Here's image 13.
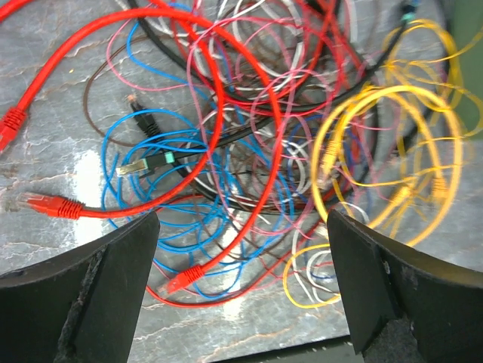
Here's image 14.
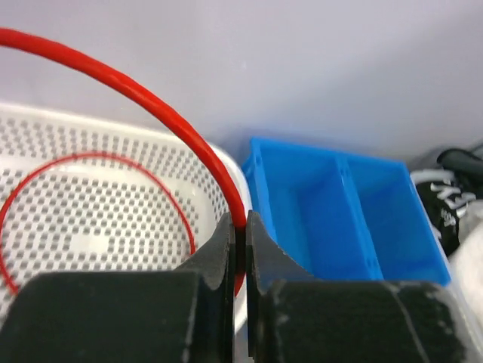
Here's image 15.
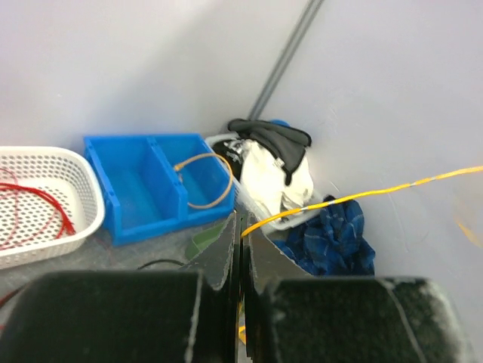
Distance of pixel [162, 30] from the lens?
61.1 cm.
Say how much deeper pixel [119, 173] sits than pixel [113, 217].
19.0 cm.
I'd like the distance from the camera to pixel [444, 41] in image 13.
33.4 cm.
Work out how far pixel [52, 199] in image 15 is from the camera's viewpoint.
61.7 cm.
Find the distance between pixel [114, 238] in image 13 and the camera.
10.6 cm.
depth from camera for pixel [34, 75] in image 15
52.5 cm.
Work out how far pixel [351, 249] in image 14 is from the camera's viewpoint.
40.4 cm.
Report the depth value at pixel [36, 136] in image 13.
22.6 cm.
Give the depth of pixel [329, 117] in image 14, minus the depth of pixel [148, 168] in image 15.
-31.1 cm.
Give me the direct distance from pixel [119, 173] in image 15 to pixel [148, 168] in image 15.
8.2 cm.
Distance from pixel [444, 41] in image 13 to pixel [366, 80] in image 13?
14.2 cm.
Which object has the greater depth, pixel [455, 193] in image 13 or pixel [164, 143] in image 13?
Pixel [455, 193] in image 13.
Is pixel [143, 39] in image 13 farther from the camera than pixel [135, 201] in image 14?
No.
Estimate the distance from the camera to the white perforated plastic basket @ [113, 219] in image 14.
37.4 cm.
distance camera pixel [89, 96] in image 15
61.7 cm.
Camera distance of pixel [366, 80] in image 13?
27.8 cm.
